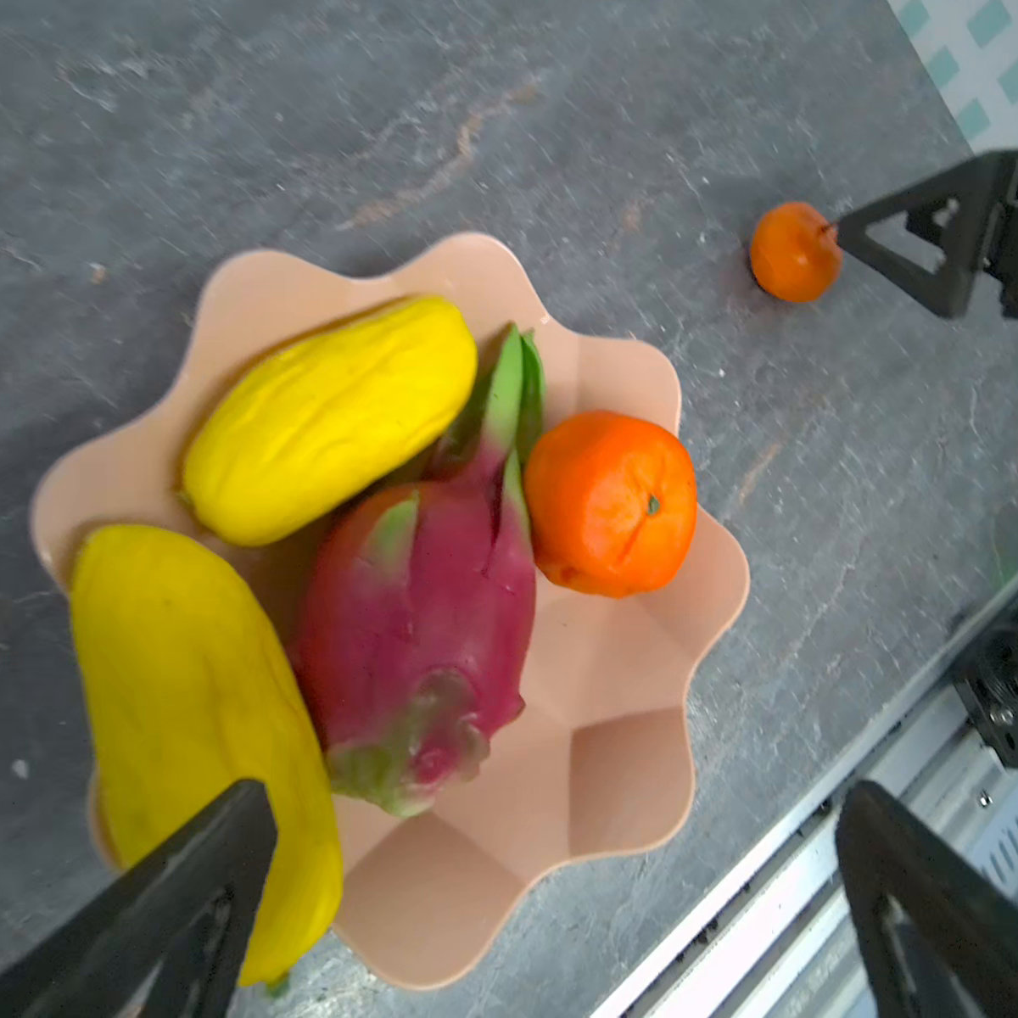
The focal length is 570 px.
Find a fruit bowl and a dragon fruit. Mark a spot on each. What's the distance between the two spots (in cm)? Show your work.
Fruit bowl: pixel (583, 786), depth ≈ 23.0 cm
Dragon fruit: pixel (419, 602), depth ≈ 17.7 cm
Gap across the image ≈ 9.6 cm
Depth gap = 23.0 - 17.7 = 5.3 cm
Distance = √(gap across the image² + depth gap²) = √(9.6² + 5.3²) = 11.0 cm
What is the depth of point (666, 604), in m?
0.26
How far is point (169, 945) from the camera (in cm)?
7.1
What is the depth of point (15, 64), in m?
0.26
